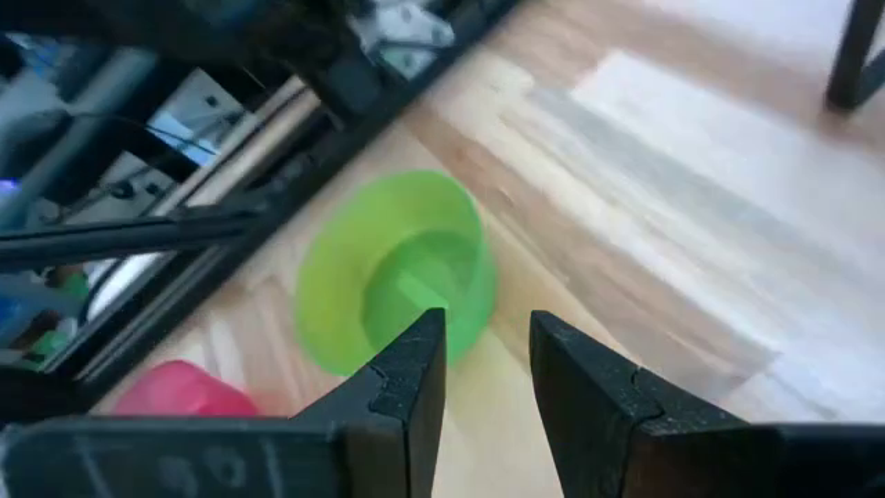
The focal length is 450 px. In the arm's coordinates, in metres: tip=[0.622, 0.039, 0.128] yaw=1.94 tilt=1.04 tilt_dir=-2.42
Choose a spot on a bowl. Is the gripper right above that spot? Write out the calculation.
Bowl: pixel (401, 282)
Going straight down, the gripper lands at: (611, 423)
Offset right in the picture ≈ -0.109 m
Offset up in the picture ≈ 0.093 m
Picture right, in the arm's axes = (cos(yaw), sin(yaw)) = (cos(1.94), sin(1.94)) = (-0.361, 0.933)
Picture up, in the arm's axes = (-sin(yaw), cos(yaw)) = (-0.933, -0.361)
Move = offset right × picture right + offset up × picture up = -0.109 × (-0.361, 0.933) + 0.093 × (-0.933, -0.361) = (-0.047, -0.135) m
Goal = tip + move = (0.622, 0.039) + (-0.047, -0.135) = (0.575, -0.096) m
Length of the move = √((-0.047)² + (-0.135)²) = 0.143 m
Lined up (within 0.02 m)? 0.143 ≥ 0.02, so no
